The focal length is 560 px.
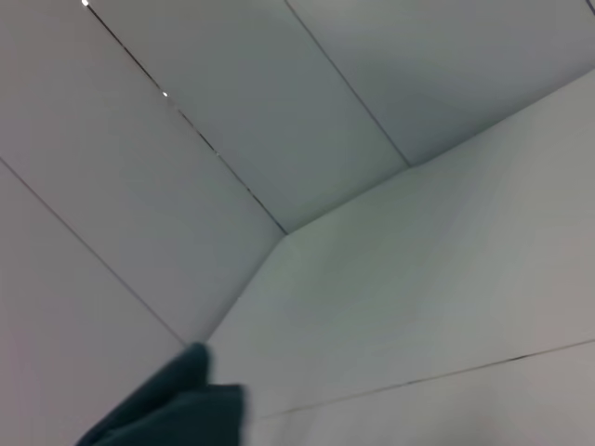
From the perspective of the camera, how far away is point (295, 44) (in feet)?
3.46

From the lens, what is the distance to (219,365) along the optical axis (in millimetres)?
957

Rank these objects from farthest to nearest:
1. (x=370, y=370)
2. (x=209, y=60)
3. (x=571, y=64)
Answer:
(x=209, y=60), (x=571, y=64), (x=370, y=370)

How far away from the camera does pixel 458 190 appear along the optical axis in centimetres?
85.1

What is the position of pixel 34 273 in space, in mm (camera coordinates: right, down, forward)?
(-456, 82, 967)

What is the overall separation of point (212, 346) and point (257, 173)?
0.41 metres

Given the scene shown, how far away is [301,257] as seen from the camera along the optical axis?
1.12 meters

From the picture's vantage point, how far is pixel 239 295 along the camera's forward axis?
1.23m

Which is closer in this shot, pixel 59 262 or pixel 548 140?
pixel 548 140

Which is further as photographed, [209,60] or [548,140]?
[209,60]

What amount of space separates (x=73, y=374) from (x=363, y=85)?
719 mm

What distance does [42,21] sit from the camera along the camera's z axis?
1.11 meters

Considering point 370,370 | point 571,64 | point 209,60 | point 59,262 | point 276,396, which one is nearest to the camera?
point 370,370

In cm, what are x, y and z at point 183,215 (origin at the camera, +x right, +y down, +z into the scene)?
(-25.3, -2.2, 119.7)

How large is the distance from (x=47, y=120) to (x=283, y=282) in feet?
1.76

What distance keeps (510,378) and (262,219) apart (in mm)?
918

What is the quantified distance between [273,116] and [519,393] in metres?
0.84

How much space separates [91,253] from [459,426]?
78.8 cm

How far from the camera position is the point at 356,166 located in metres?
1.15

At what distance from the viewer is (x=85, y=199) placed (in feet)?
3.50

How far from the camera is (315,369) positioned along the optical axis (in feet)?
2.32

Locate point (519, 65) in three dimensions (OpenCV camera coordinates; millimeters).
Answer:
(347, -257, 913)

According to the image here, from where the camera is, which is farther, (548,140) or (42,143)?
(42,143)
